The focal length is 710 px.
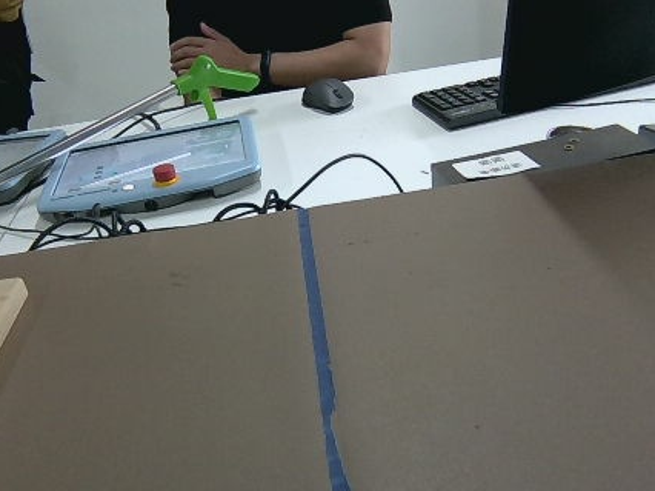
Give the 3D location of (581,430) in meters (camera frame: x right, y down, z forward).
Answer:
(0.138, 0.100, 0.388)

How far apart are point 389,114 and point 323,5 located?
0.364m

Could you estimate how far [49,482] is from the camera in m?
0.399

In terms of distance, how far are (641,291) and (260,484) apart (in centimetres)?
28.9

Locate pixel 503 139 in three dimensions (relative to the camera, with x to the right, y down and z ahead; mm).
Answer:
(244, -147, 990)

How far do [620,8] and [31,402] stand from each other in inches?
24.35

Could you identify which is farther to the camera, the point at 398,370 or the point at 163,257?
the point at 163,257

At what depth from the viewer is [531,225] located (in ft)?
1.902

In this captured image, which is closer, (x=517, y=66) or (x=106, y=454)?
(x=106, y=454)

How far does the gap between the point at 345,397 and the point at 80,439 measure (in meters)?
0.161

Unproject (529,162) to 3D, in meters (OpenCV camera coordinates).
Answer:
(0.215, -0.089, 0.761)

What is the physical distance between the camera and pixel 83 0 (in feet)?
7.626

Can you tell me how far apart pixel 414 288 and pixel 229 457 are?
191 millimetres

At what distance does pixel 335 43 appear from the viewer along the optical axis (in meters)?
1.375

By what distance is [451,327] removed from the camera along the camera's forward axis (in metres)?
0.479

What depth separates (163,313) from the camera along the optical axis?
1.745ft

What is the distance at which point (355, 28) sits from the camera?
4.478 feet

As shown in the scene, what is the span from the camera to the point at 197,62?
43.91 inches

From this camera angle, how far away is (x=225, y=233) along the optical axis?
63.1 centimetres

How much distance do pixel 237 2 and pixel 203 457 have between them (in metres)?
1.154

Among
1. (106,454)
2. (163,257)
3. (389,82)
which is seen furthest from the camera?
(389,82)

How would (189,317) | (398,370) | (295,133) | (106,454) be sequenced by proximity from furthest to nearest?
(295,133) → (189,317) → (398,370) → (106,454)

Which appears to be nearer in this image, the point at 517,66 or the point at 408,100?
the point at 517,66
